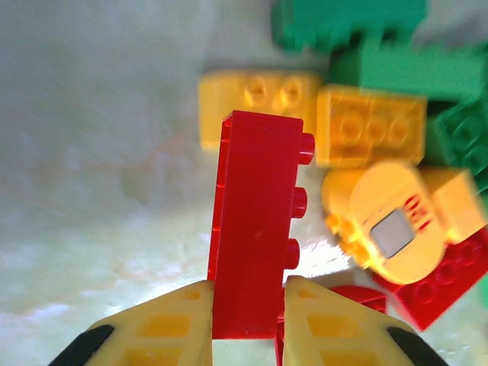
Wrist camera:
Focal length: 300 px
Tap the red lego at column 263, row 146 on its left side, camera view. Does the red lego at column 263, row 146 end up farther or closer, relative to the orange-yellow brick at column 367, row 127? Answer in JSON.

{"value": "closer"}

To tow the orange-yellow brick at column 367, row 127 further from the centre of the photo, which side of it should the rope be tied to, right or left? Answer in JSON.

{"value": "right"}

